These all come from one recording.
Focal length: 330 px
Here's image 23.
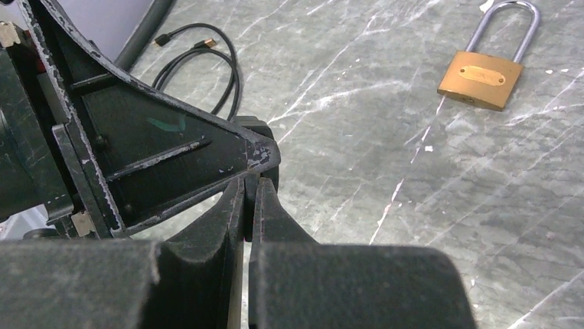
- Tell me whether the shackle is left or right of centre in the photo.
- Right
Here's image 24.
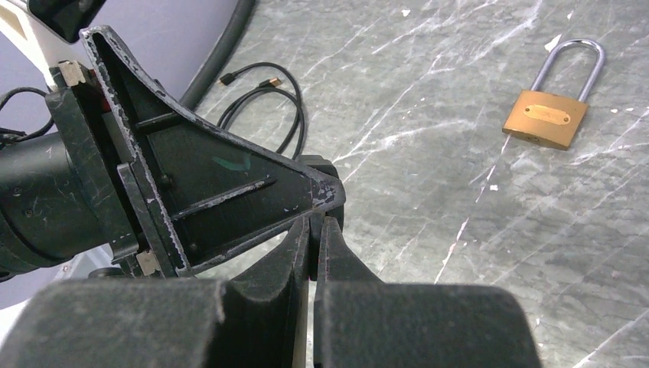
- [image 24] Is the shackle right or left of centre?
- Right
